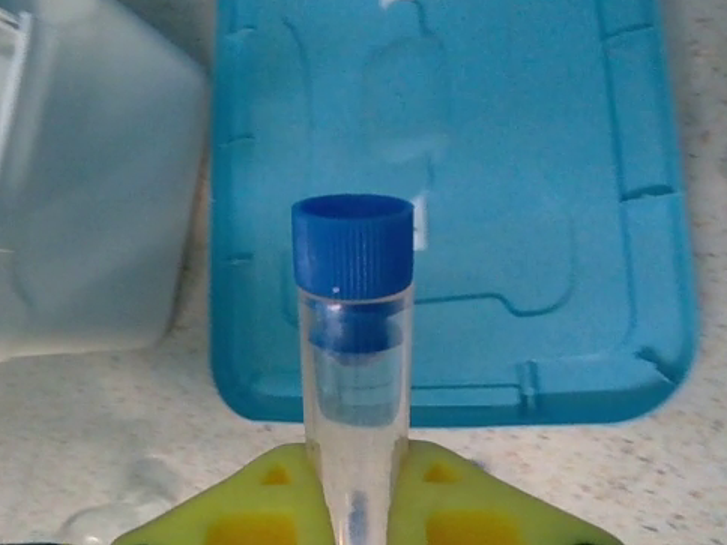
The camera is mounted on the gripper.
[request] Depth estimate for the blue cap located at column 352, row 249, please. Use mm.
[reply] Somewhere near 72 mm.
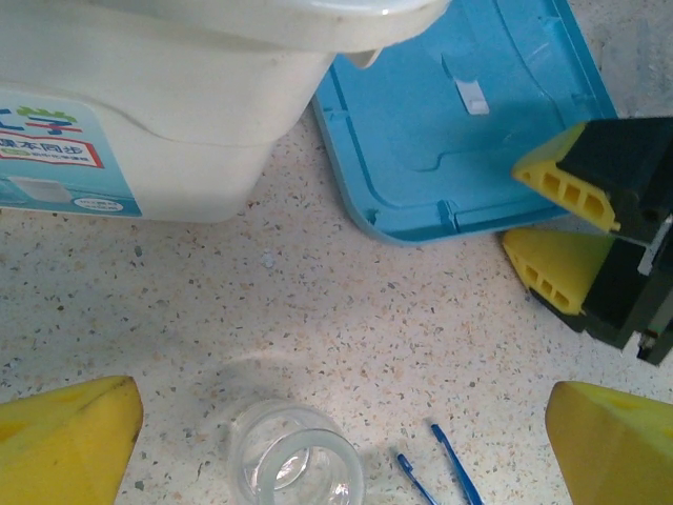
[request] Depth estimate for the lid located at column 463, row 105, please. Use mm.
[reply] Somewhere near 285 mm.
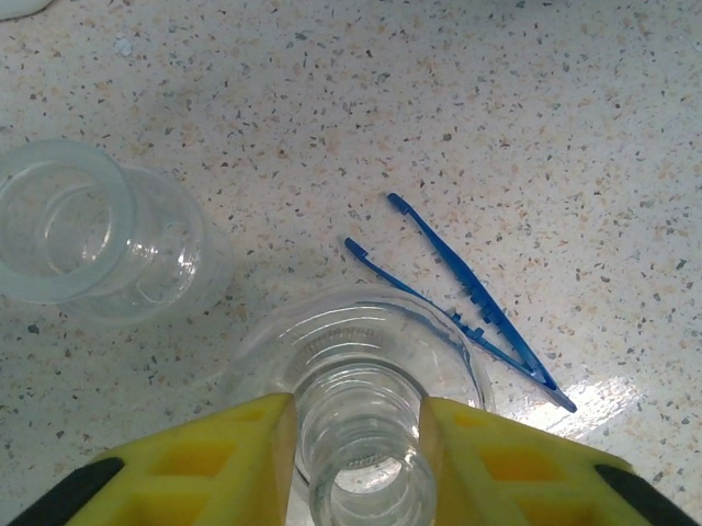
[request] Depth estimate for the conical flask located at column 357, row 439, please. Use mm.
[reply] Somewhere near 92 mm.
